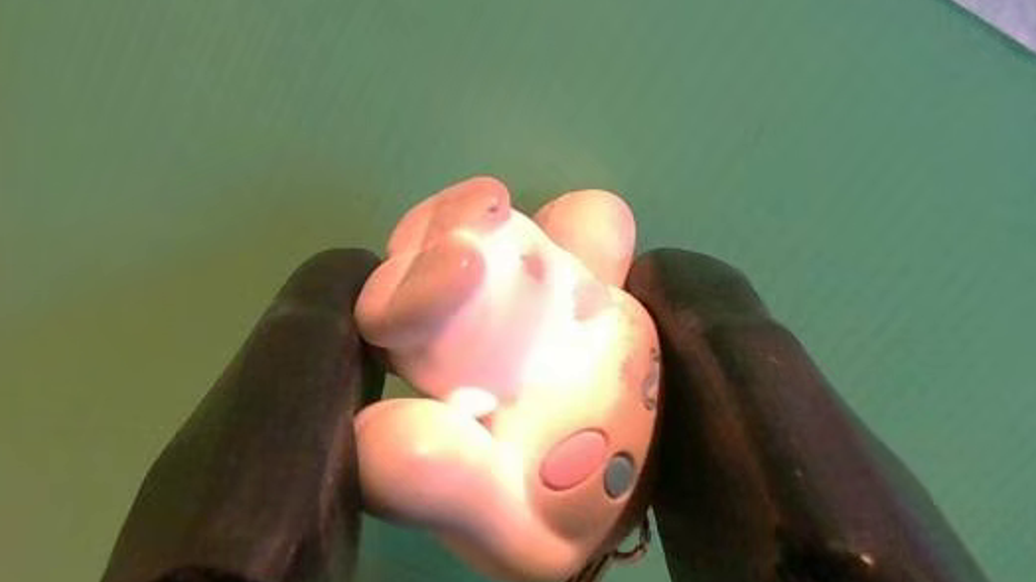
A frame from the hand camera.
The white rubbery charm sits 77 mm from the camera.
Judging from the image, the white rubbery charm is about 38 mm long.
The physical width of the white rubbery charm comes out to 26 mm.
